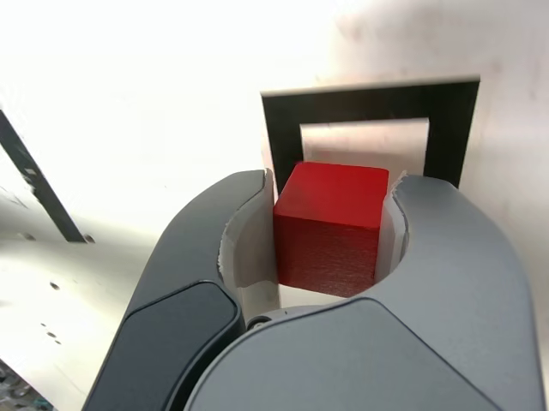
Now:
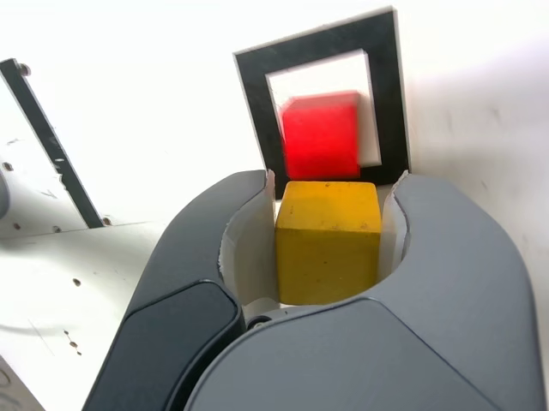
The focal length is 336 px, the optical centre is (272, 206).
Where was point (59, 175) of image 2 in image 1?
[31, 188]
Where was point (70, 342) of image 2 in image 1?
[47, 333]
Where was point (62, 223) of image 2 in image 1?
[36, 232]
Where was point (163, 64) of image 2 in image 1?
[164, 91]
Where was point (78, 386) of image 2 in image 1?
[58, 367]
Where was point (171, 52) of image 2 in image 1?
[175, 79]
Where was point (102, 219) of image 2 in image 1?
[83, 235]
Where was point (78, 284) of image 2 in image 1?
[56, 288]
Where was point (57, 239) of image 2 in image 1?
[30, 246]
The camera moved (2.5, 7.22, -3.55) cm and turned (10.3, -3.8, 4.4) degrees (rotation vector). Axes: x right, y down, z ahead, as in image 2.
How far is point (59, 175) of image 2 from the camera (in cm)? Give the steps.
Match in image 1: (31, 188)
Lens distortion: small
Without the rotation = (31, 188) rotated by (-10.3, 3.8, -4.4) degrees = (62, 265)
Shift in y = 265 - 175 = 90 px
Pixels from centre = 265 - 206 = 59 px
Depth = (focal length · move down - pixels from centre · move ahead) / shift = (336 · 7.22 - 59 · (-3.55)) / 90 = (2425.92 - (-209.45)) / 90 = 2635.37 / 90 = 29.3 cm
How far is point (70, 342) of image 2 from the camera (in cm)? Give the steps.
Match in image 1: (47, 333)
Lens distortion: small
Without the rotation = (47, 333) rotated by (-10.3, 3.8, -4.4) degrees = (72, 418)
Shift in y = 418 - 342 = 76 px
Pixels from centre = 418 - 206 = 212 px
Depth = (focal length · move down - pixels from centre · move ahead) / shift = (336 · 7.22 - 212 · (-3.55)) / 76 = (2425.92 - (-752.6)) / 76 = 3178.52 / 76 = 41.8 cm
